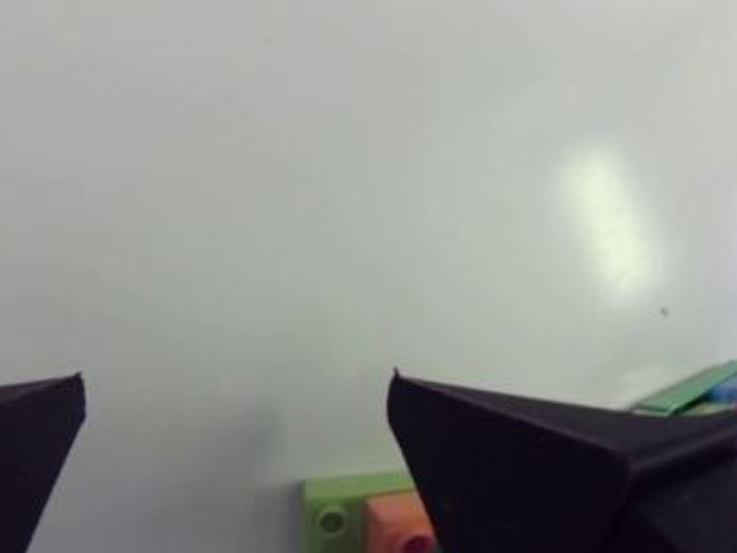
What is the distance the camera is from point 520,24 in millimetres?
183

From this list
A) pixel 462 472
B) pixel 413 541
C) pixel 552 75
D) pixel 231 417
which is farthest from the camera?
pixel 552 75

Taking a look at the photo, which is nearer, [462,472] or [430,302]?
[462,472]

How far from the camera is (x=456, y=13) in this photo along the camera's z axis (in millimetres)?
180

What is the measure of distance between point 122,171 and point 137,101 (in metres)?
0.029

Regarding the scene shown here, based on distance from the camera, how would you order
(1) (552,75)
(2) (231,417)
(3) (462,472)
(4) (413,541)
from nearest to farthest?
(3) (462,472) < (4) (413,541) < (2) (231,417) < (1) (552,75)

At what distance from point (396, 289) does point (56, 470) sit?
0.114 metres

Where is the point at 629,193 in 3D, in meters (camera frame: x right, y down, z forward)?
(0.110, -0.032, 0.179)

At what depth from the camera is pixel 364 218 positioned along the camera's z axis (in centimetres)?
16.2

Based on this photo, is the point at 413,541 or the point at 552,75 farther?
the point at 552,75

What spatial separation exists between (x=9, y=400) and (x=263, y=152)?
0.118m

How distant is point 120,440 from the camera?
140 millimetres

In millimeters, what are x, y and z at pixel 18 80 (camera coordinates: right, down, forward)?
(-141, -84, 152)

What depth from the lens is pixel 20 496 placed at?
65 mm

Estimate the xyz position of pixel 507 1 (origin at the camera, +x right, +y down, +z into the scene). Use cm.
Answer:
(6.9, -11.7, 18.5)

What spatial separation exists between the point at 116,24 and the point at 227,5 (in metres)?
0.048

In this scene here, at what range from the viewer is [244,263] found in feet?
0.506

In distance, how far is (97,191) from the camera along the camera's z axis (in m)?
0.150

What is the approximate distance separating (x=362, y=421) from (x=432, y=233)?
6.6cm

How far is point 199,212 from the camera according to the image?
6.08 inches

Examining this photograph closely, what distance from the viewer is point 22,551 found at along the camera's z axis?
0.211 ft

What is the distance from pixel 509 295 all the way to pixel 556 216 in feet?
0.118
